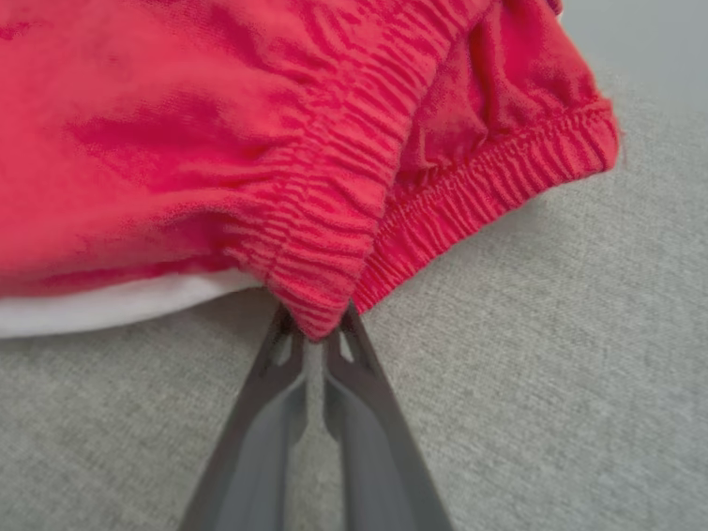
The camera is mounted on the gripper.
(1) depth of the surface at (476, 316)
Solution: about 0.133 metres
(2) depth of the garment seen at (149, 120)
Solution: about 0.085 metres
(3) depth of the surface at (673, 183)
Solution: about 0.199 metres
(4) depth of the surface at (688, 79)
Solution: about 0.535 metres
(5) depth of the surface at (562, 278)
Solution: about 0.150 metres
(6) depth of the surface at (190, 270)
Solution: about 0.096 metres
